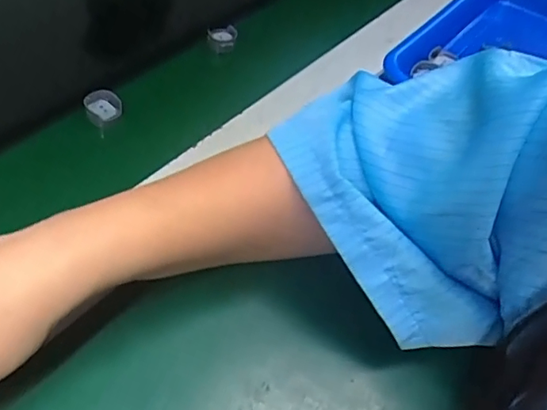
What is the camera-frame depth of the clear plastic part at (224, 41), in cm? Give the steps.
Opposite edges: (207, 37), (237, 37)
Actual size across the view ≈ 2.6 cm
Size in pixels = 237 - 207 = 30 px
Focal length ≈ 530 px
Depth = focal length * actual size / size in pixels = 530 * 2.6 / 30 = 45.9 cm
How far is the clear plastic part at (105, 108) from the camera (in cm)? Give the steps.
Opposite edges: (92, 91), (113, 121)
Actual size across the view ≈ 2.8 cm
Size in pixels = sqrt((113 - 92)^2 + (121 - 91)^2) = 37 px
Depth = focal length * actual size / size in pixels = 530 * 2.8 / 37 = 40.1 cm
